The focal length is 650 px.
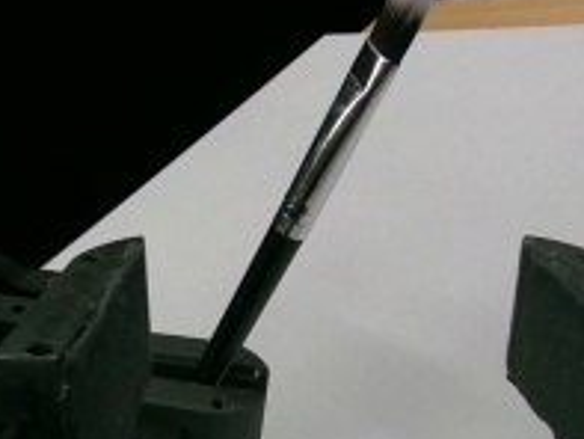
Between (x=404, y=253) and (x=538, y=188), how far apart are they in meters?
0.075

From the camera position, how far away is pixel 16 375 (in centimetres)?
6.5

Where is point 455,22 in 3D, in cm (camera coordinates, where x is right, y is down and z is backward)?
(14.4, -17.5, -58.2)

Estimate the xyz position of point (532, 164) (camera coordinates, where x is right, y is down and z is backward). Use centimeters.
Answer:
(12.8, -2.9, -34.9)

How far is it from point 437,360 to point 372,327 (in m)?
0.042

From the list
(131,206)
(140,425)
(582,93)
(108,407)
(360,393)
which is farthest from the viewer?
(131,206)

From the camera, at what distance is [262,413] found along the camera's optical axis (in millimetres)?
160

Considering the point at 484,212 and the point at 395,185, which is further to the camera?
the point at 395,185

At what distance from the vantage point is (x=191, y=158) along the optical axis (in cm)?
57.1

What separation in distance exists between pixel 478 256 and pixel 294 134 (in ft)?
0.762

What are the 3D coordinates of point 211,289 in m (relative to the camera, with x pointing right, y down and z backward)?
(-0.049, 0.043, -0.395)

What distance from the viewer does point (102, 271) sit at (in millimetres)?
88

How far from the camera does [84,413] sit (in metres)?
0.070

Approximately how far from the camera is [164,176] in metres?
0.568

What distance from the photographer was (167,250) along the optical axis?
18.01 inches

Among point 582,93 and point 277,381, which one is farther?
point 582,93

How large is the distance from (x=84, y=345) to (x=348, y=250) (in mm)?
298

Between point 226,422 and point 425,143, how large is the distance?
0.296m

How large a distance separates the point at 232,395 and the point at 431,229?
8.29 inches

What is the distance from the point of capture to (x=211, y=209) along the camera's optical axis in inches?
18.75

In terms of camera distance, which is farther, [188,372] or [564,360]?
[188,372]

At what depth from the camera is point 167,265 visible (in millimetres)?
440

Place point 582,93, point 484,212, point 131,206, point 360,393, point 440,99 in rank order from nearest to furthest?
point 360,393
point 484,212
point 582,93
point 440,99
point 131,206
